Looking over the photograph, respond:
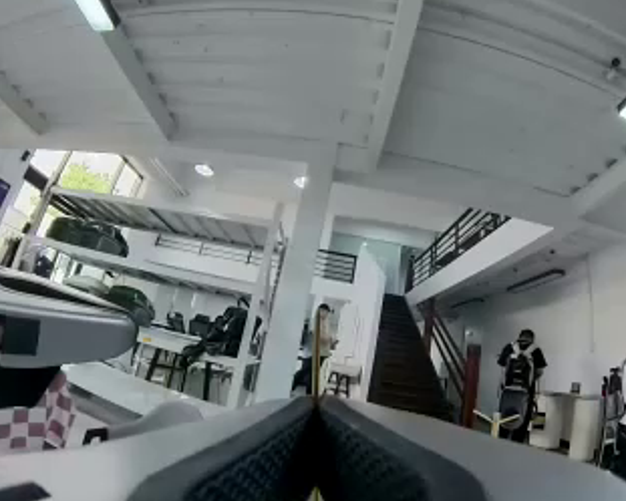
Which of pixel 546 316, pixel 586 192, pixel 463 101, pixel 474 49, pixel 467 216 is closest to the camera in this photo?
pixel 474 49

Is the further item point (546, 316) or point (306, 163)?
point (546, 316)

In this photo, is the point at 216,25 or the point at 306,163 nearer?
the point at 216,25

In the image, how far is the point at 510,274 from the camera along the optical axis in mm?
4505

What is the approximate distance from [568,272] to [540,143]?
2760 mm

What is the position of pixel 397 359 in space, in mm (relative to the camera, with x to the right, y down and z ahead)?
(1538, 1987, 5251)

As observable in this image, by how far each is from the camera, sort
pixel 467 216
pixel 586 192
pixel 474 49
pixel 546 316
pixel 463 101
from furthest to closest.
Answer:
pixel 467 216, pixel 546 316, pixel 586 192, pixel 463 101, pixel 474 49

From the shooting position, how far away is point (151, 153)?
2.79 metres

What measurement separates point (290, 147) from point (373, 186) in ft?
2.60

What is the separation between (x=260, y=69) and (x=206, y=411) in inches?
93.90

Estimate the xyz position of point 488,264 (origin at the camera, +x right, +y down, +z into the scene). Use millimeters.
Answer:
(2434, 192, 3873)

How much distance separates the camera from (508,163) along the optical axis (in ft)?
7.52

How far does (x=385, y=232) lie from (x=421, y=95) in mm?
6861

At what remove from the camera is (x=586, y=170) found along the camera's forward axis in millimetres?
2016

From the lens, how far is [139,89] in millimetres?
2096

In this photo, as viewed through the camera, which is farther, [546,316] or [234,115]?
[546,316]

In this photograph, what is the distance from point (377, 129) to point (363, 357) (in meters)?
3.06

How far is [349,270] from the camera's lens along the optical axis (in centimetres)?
828.1

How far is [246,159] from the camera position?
2.64 metres

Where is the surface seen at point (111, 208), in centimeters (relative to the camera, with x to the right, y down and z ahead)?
(-155.3, -32.9, 211.1)

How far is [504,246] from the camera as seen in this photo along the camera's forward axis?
11.484 feet

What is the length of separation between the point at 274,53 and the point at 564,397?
15.973 feet

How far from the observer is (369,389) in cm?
378.1
